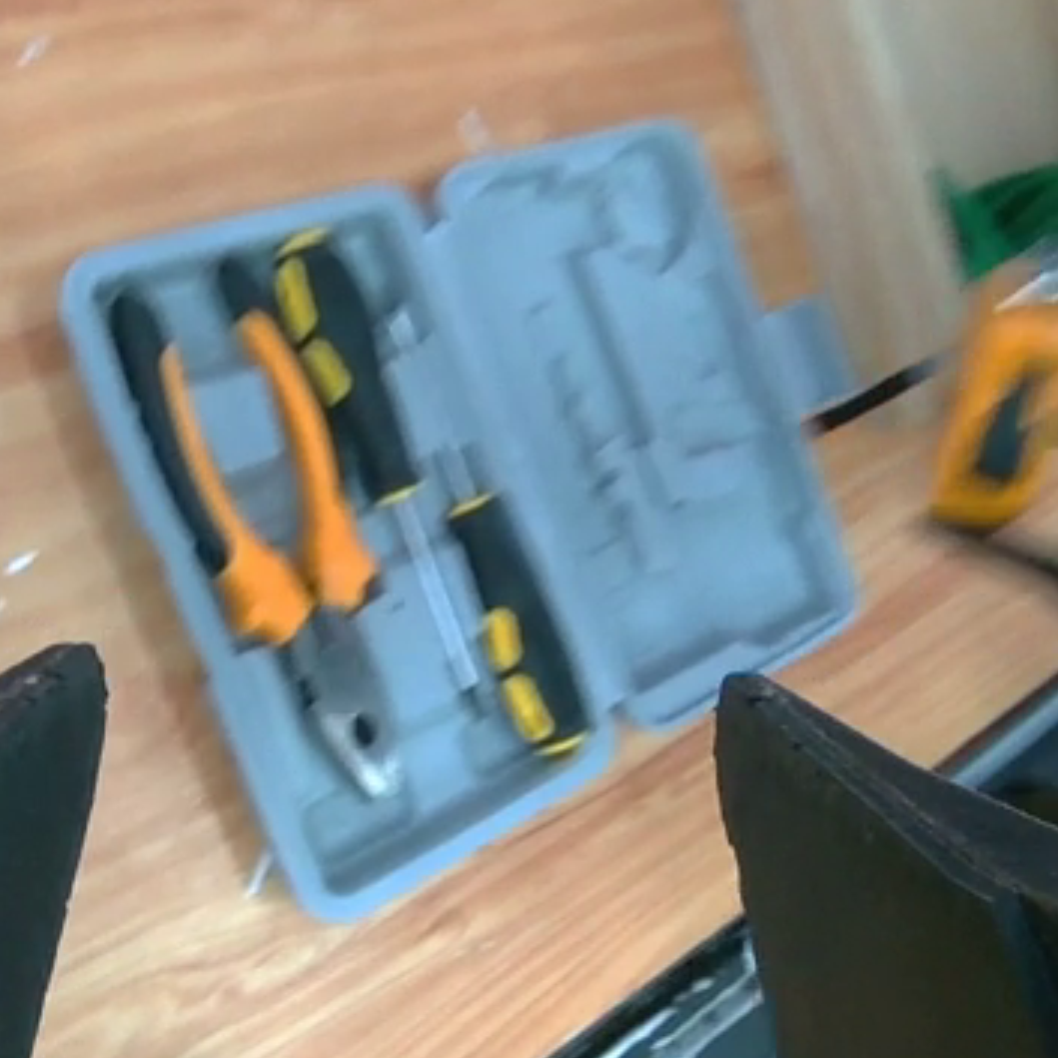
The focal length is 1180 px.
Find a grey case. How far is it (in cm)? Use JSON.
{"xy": [588, 352], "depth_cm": 41.9}
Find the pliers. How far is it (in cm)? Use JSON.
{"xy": [289, 606], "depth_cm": 33.2}
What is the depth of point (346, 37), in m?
0.40
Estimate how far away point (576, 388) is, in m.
0.41
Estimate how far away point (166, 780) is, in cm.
33.4
